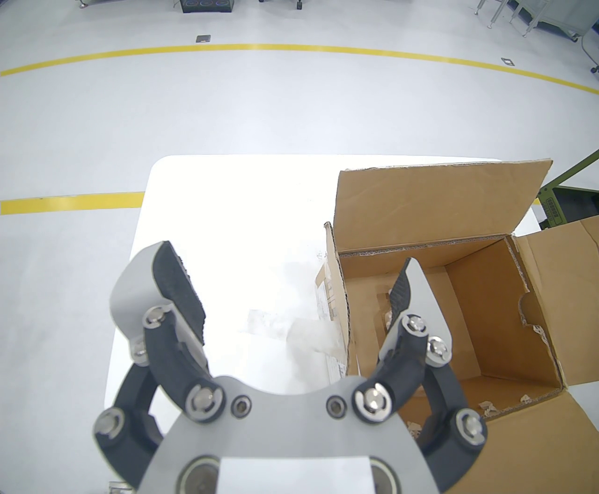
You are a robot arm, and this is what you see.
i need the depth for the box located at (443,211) 29.3 cm
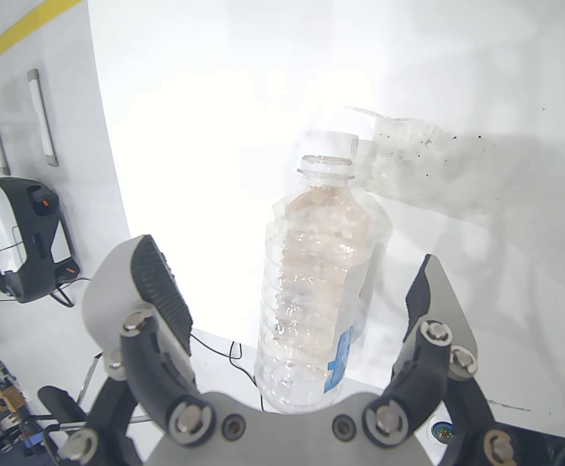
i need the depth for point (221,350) 125.1 cm
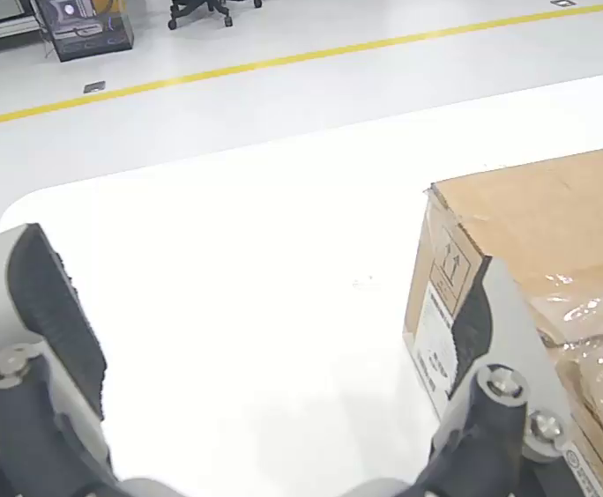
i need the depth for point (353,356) 36.5 cm
